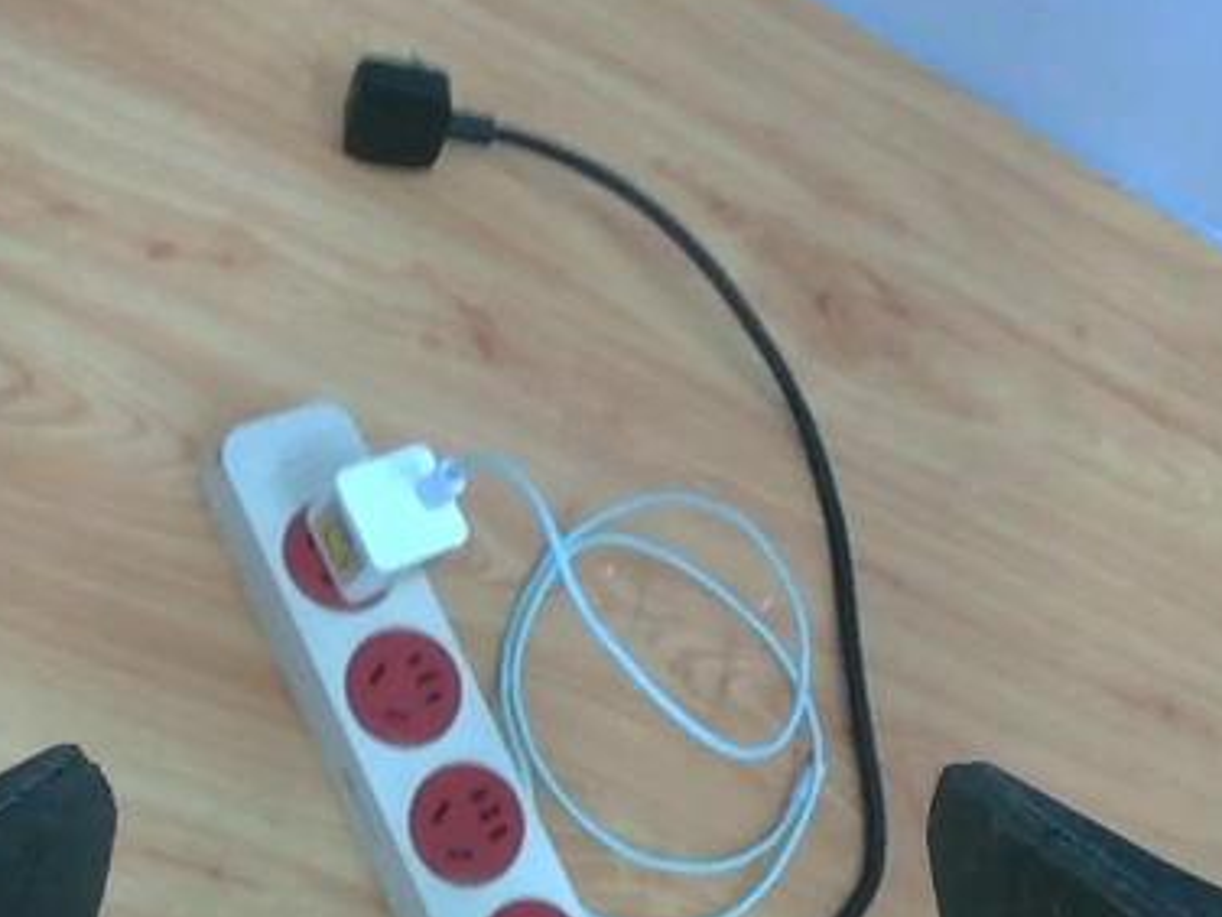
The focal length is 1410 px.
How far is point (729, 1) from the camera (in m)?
0.606
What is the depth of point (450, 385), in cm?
49.5
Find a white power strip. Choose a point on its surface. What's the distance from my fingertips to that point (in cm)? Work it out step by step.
Where the fingertips would meet: pixel (522, 774), depth ≈ 14.9 cm
White power strip: pixel (489, 912), depth ≈ 41.5 cm
Ahead = object depth - fingertip depth = 41.5 - 14.9 = 26.6 cm
Right of the fingertips ≈ -1.1 cm
Down from the fingertips ≈ 7.4 cm
Distance = √(ahead² + right² + down²) = √(26.6² + (-1.1)² + 7.4²) = 27.6 cm
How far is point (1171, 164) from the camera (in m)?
0.668
